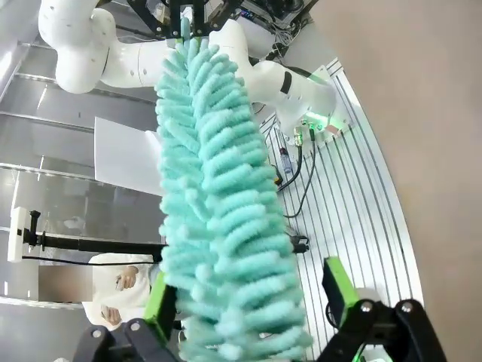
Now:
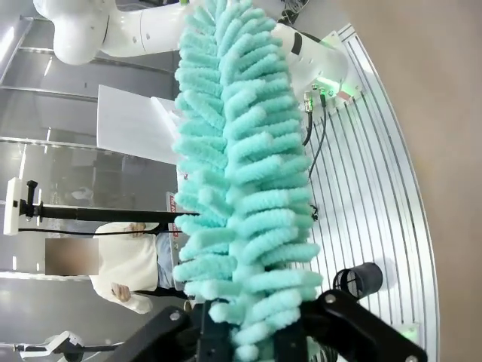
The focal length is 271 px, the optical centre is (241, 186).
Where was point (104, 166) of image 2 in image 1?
[96, 196]
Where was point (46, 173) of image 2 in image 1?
[39, 201]
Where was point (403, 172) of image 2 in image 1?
[390, 200]
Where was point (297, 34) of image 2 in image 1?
[287, 72]
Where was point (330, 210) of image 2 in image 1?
[321, 239]
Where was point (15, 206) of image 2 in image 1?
[19, 234]
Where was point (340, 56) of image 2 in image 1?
[328, 90]
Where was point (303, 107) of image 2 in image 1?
[293, 141]
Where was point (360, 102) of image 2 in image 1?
[348, 134]
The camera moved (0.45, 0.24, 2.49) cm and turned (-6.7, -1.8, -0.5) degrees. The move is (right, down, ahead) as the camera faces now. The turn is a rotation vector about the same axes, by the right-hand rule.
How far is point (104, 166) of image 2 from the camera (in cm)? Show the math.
Match in image 1: (96, 196)
Lens distortion: too large to triangulate
Depth by eye ≈ 258.8 cm
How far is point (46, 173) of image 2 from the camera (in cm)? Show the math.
Match in image 1: (39, 201)
Lens distortion: too large to triangulate
Depth by eye ≈ 219.4 cm
